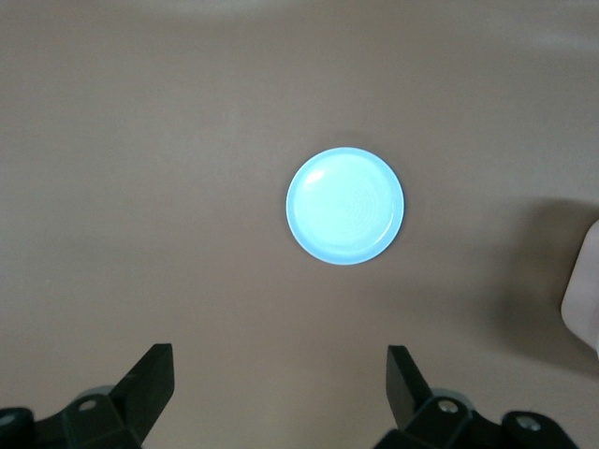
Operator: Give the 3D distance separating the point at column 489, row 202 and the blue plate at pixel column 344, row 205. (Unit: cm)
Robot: Approx. 22.4 centimetres
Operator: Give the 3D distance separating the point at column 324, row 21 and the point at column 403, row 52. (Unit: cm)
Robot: Approx. 13.5 centimetres
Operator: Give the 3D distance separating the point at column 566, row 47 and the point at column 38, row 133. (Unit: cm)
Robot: Approx. 87.9 centimetres
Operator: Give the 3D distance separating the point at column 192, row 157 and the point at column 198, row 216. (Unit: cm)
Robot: Approx. 10.1 centimetres
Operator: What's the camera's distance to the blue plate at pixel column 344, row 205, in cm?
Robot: Approx. 58.7 centimetres
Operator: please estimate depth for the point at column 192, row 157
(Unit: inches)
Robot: Approx. 24.4 inches
